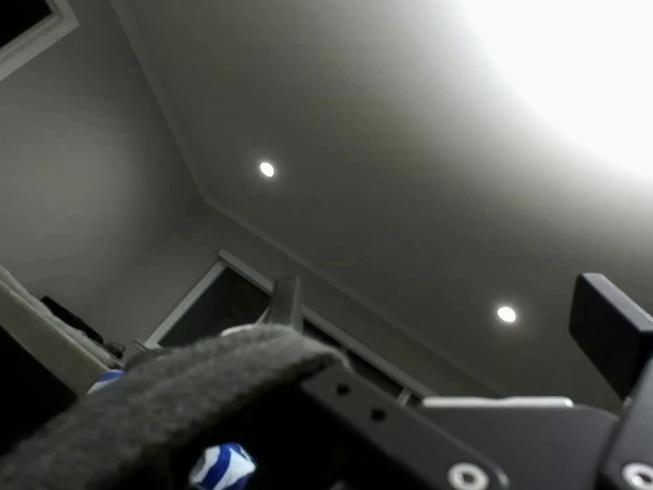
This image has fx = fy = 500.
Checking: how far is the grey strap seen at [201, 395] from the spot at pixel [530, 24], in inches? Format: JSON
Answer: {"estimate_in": 82.9}
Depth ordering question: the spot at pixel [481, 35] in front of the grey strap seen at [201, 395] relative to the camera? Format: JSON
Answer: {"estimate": false}
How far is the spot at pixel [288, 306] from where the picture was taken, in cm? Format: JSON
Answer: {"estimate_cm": 13.6}
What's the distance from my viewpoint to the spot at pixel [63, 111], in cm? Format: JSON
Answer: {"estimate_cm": 342.8}
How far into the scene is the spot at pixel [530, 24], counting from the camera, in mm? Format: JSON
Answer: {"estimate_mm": 1849}
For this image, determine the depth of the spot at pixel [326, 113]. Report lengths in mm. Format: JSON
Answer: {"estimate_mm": 3062}
